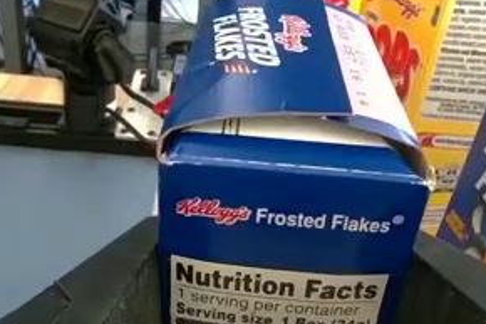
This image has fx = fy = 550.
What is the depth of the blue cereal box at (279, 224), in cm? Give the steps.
Real size: about 3.9 cm
Endpoints: (160, 224), (418, 224)
Size in pixels = 418 - 160 = 258 px
Depth = focal length * real size / size in pixels = 550 * 3.9 / 258 = 8.3 cm
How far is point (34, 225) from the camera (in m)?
0.501
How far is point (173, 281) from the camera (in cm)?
8.9
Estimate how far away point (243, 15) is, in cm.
10.9
